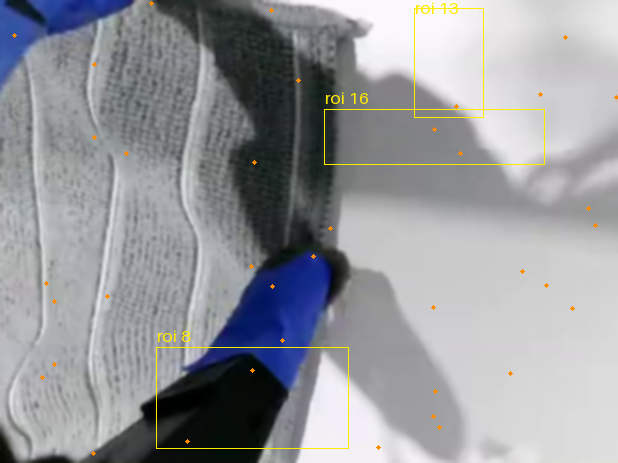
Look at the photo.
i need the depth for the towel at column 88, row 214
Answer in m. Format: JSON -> {"result_m": 0.174}
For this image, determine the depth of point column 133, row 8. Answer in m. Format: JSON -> {"result_m": 0.147}
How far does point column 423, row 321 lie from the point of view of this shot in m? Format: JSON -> {"result_m": 0.153}
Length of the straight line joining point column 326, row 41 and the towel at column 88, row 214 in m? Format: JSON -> {"result_m": 0.078}
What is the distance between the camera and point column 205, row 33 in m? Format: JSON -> {"result_m": 0.144}
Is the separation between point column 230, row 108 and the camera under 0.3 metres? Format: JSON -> {"result": true}
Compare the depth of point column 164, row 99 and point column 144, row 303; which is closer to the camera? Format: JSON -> {"result": "point column 164, row 99"}
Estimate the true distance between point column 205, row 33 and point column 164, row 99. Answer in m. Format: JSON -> {"result_m": 0.018}
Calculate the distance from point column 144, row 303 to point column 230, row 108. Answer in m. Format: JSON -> {"result_m": 0.060}
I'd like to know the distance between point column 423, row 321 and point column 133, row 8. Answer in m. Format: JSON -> {"result_m": 0.093}
